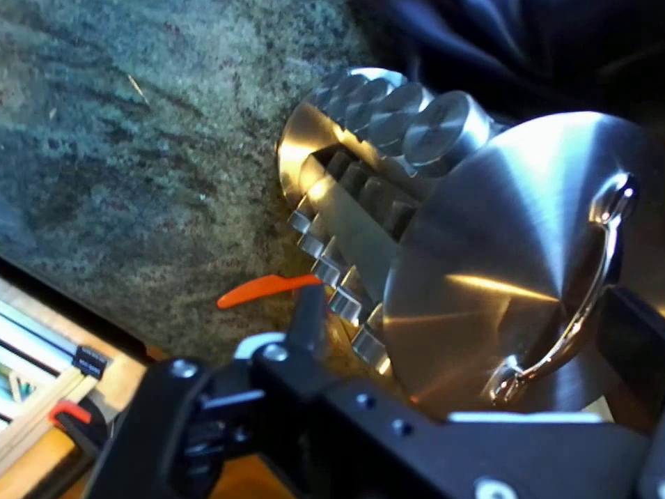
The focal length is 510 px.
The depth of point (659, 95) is 14.2 in.
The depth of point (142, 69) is 19.0 in.
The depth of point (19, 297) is 22.7 in.
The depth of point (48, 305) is 23.2 in.
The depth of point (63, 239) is 20.6 in.
